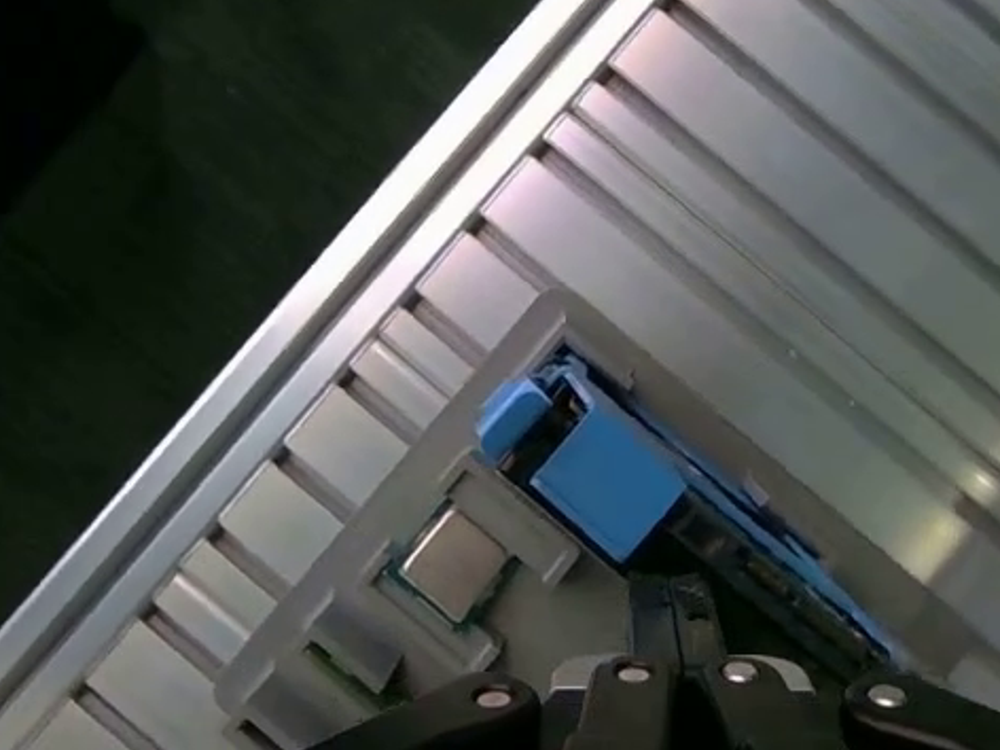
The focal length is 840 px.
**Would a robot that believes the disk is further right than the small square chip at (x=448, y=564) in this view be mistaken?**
No

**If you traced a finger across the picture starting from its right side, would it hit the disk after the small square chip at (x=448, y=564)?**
No

